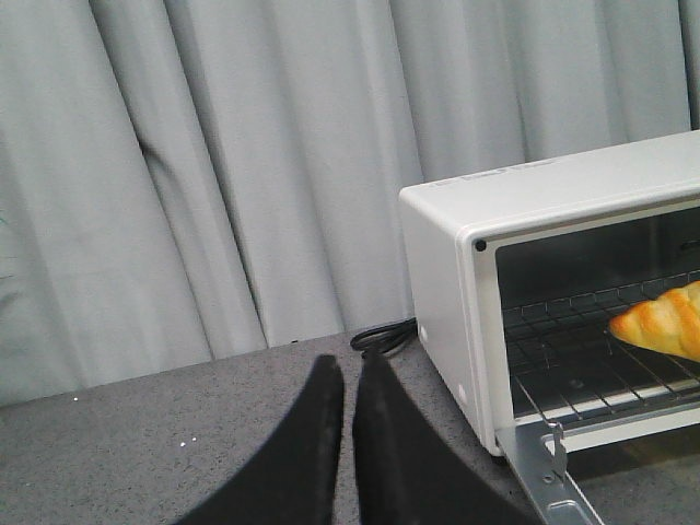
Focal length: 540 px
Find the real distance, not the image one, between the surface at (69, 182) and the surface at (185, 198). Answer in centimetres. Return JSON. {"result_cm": 13.3}
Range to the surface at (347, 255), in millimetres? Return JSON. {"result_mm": 725}
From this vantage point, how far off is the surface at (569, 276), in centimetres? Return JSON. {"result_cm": 53.8}
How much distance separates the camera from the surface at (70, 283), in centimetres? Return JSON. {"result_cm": 68.2}
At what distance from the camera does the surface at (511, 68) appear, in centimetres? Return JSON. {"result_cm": 69.7}
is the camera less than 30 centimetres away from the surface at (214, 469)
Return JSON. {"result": false}
